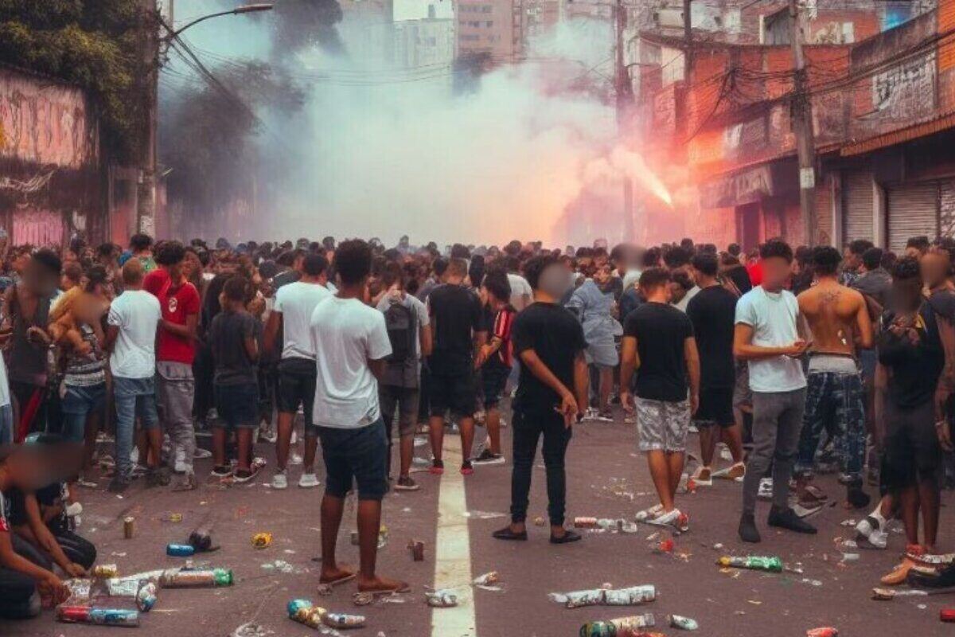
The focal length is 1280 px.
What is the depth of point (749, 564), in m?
7.60
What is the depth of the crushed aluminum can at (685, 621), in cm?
637.1
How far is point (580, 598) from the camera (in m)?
6.79
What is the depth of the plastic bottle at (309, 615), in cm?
645.7
